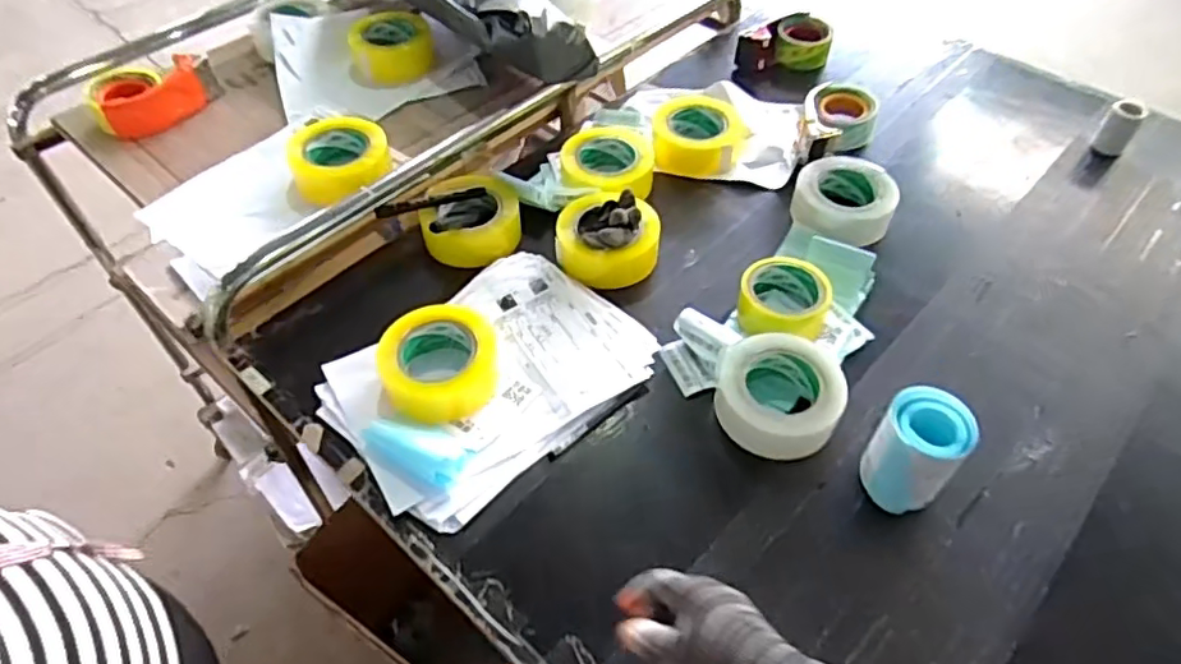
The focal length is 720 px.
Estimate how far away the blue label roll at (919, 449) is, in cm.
68.8
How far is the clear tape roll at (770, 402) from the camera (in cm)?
74.8
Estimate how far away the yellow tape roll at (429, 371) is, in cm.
78.4
